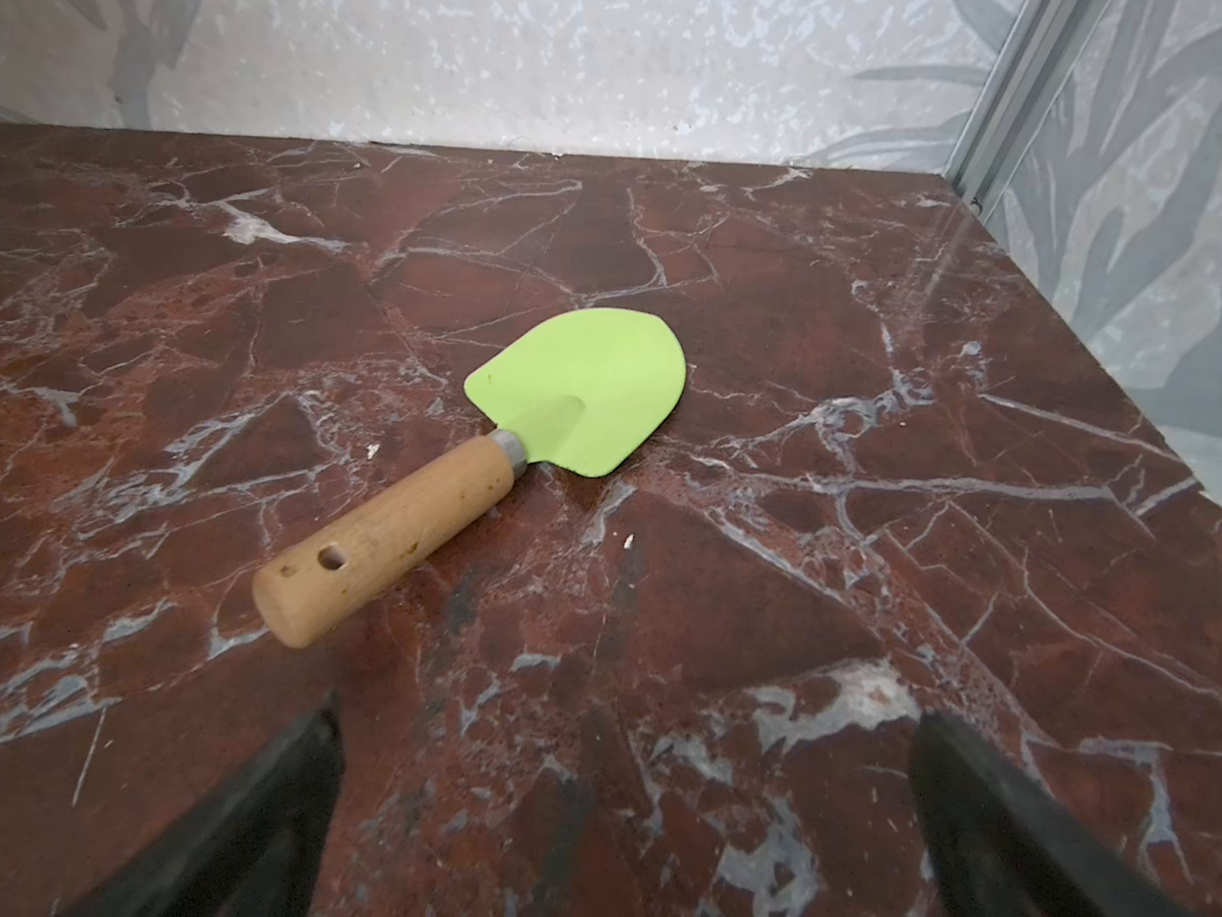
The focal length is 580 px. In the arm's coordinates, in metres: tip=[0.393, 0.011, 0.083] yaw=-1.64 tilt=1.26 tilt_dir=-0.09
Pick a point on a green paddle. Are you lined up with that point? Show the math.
Green paddle: at (579, 388)
Where the gripper would land, going straight down: (591, 845)
Error right in the image ~ -0.009 m
Error up in the image ~ 0.146 m
Image right, in the arm's axes = (cos(yaw), sin(yaw)) = (cos(-1.64), sin(-1.64)) = (-0.069, -0.998)
Image up, in the arm's axes = (-sin(yaw), cos(yaw)) = (0.998, -0.069)
Move = error right * image right + error up * image up = -0.009 * (-0.069, -0.998) + 0.146 * (0.998, -0.069) = (0.146, -0.001) m
Target = tip + move = (0.393, 0.011) + (0.146, -0.001) = (0.539, 0.010) m
Length of the move = sqrt(0.146**2 + (-0.001)**2) = 0.146 m
Lined up (within 0.02 m)? 0.146 >= 0.02, so no
